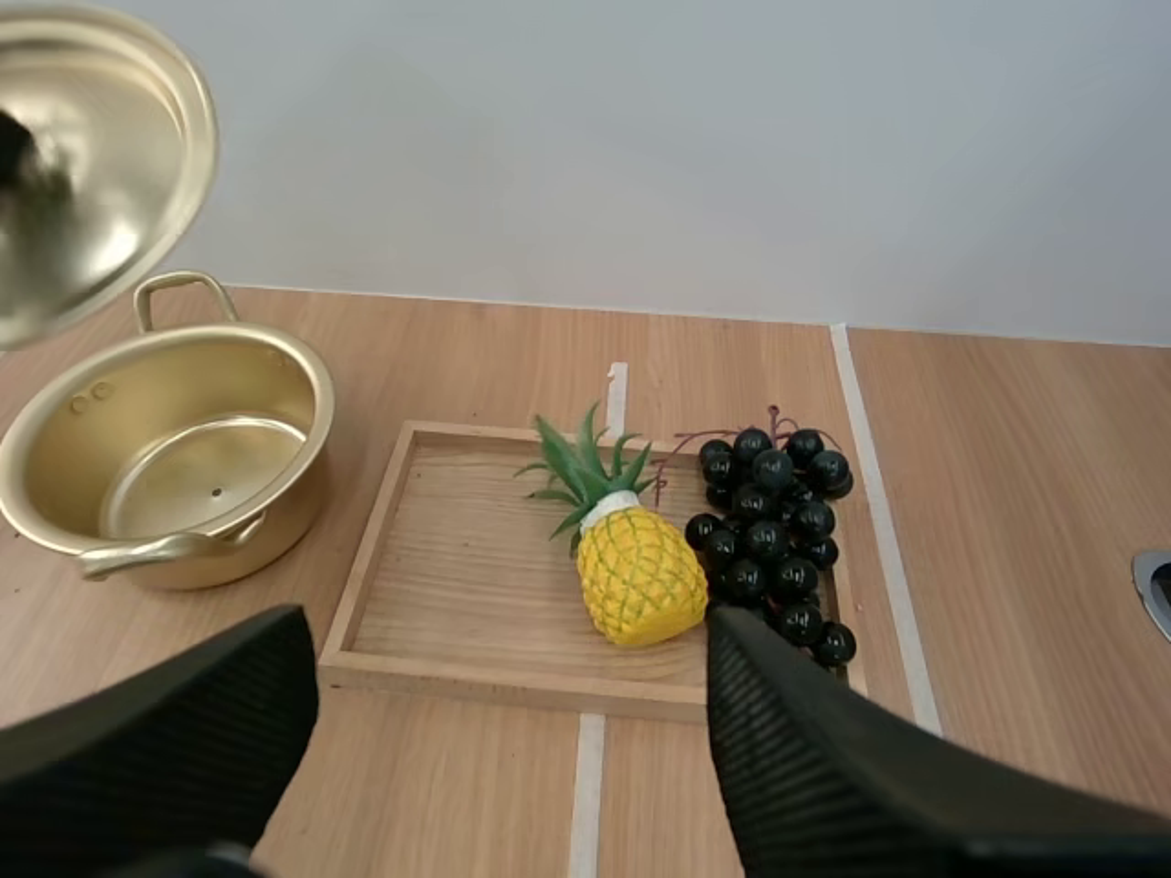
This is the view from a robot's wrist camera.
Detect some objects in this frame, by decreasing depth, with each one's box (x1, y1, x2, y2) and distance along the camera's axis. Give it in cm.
1. gold metal pot: [0, 273, 335, 589], 43.8 cm
2. wooden tray: [320, 423, 708, 723], 38.3 cm
3. black grape bunch: [681, 406, 856, 669], 34.5 cm
4. yellow toy pineapple: [521, 404, 706, 646], 32.3 cm

